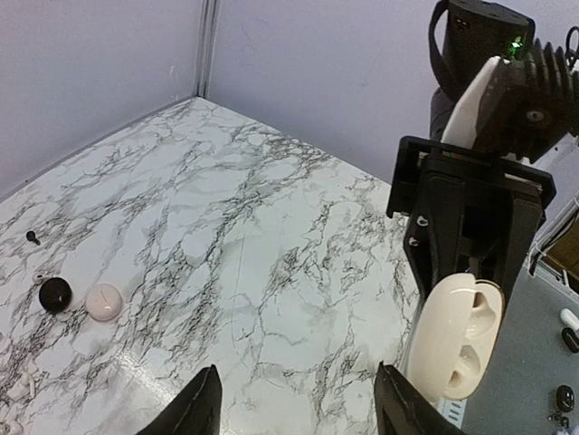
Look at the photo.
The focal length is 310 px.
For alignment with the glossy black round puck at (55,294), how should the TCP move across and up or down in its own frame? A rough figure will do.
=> The alignment correction needed for the glossy black round puck at (55,294) in the gripper's frame is 311 mm to the left and 123 mm down.
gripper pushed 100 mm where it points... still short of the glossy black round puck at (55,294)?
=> Yep
